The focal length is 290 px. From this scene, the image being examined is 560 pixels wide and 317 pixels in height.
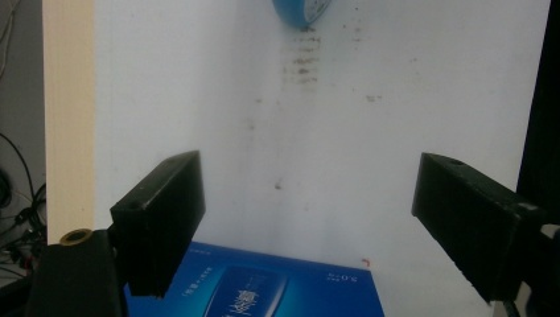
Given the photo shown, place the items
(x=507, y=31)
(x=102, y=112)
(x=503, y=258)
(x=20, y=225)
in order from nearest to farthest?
(x=503, y=258), (x=507, y=31), (x=102, y=112), (x=20, y=225)

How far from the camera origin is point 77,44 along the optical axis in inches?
14.35

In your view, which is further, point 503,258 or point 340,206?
point 340,206

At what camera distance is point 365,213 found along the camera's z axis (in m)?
0.326

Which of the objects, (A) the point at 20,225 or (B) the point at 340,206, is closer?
(B) the point at 340,206

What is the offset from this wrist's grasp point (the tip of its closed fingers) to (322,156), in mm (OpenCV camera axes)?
(40, -8, 215)

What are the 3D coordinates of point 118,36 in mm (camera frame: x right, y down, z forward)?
(-200, -152, 354)

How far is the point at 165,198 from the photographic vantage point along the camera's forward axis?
7.8cm

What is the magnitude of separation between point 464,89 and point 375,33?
110mm

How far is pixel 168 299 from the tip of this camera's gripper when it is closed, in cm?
20.5

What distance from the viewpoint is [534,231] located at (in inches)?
2.46

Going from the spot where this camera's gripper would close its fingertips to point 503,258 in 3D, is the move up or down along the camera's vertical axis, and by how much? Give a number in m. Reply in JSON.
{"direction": "down", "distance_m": 0.017}

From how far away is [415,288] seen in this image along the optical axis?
1.069 feet

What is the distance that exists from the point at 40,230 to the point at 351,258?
1.492 m

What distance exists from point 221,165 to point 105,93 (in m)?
0.180

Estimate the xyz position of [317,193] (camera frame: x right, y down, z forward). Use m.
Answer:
(0.045, 0.041, 0.332)

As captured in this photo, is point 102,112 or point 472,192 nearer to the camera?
point 472,192

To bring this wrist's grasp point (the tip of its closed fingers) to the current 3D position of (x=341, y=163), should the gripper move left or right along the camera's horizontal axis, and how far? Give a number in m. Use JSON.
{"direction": "right", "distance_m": 0.060}

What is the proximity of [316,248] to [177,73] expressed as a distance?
0.269 meters

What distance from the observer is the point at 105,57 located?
0.359 m

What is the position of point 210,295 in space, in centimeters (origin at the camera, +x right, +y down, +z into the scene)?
(-6.1, 12.3, 25.6)

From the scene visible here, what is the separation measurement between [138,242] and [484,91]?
34.8 cm

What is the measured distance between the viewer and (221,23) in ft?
1.087

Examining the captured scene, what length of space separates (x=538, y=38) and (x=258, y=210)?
34.3 centimetres

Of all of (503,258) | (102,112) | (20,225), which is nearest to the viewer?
(503,258)

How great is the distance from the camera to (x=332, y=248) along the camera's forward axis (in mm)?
336

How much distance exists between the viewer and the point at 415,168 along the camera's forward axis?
0.313 m
